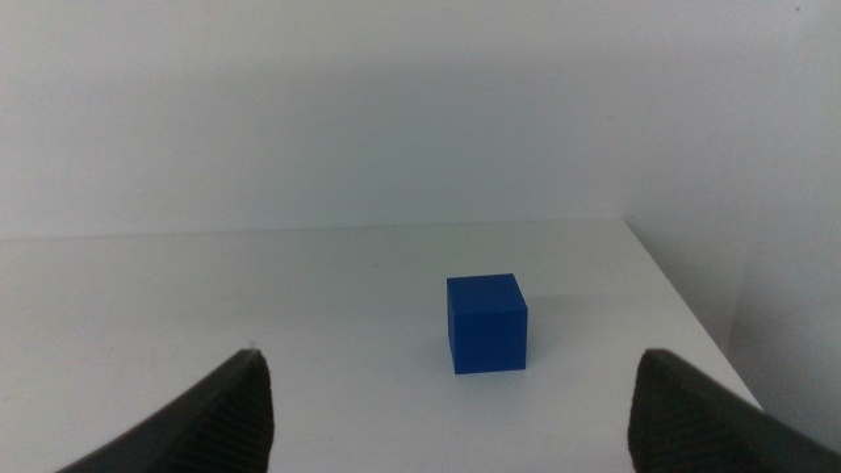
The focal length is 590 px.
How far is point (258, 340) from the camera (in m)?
0.464
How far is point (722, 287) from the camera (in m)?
0.706
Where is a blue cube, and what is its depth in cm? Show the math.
Position in the image: (486, 322)
Edges: (484, 276), (491, 371)
Size in pixels = √((491 - 484)² + (371 - 276)²) = 95 px
Physical size ≈ 6.6 cm
Depth = focal length × physical size / size in pixels = 590 × 6.6 / 95 = 41.0 cm
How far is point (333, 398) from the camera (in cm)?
40.0
